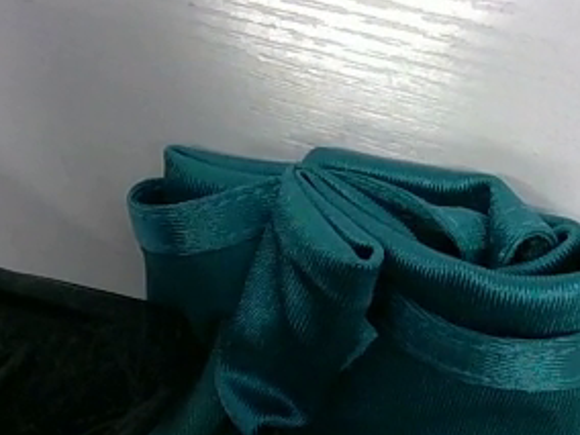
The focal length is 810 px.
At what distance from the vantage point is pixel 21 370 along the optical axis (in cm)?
11.5

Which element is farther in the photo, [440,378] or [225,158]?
[225,158]

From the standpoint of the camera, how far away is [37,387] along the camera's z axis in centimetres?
11.7

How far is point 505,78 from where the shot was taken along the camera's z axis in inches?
5.18

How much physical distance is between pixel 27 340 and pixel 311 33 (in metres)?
0.07

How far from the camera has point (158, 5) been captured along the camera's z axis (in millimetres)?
146

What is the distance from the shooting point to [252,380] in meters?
0.13

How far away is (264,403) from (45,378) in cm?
3.4

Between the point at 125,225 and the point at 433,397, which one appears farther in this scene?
the point at 125,225

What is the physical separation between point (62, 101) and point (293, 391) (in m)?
0.07

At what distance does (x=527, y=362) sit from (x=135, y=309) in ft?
0.21

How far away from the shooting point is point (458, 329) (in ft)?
0.37

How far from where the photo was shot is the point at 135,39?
0.484 ft

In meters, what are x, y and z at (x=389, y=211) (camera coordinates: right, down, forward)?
(0.015, -0.001, 0.128)

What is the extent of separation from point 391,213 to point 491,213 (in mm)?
16

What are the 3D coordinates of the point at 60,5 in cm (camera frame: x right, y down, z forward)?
(-4.1, -3.8, 15.1)

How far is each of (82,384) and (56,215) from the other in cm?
4.5

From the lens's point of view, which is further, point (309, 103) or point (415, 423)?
point (309, 103)

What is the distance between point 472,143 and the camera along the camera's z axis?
0.441 ft

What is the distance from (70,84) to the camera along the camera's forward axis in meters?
0.15

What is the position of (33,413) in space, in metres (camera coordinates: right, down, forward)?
(-0.038, 0.029, 0.115)
